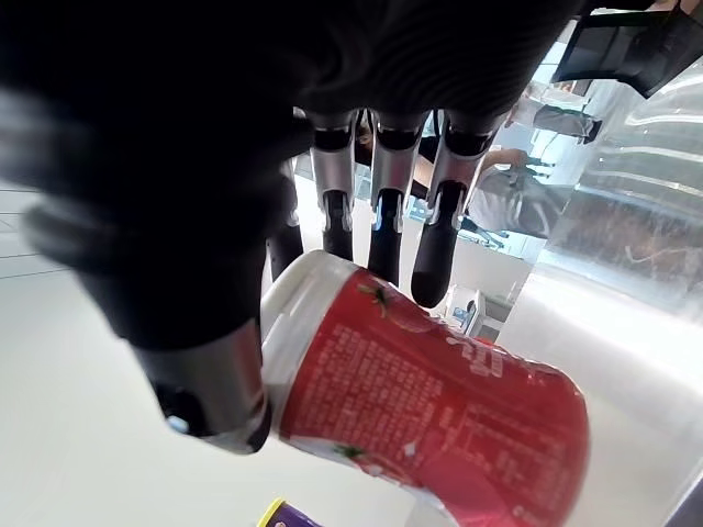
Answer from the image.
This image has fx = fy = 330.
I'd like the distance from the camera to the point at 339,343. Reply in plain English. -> The point at 339,343 sits about 9.3 cm away.
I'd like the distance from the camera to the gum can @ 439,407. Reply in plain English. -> The gum can @ 439,407 sits about 9.1 cm away.
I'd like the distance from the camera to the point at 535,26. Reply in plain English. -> The point at 535,26 sits about 6.1 cm away.
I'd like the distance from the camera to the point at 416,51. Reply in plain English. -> The point at 416,51 sits about 6.5 cm away.
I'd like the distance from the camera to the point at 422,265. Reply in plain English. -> The point at 422,265 sits about 14.7 cm away.
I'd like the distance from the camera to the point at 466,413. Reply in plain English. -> The point at 466,413 sits about 9.1 cm away.
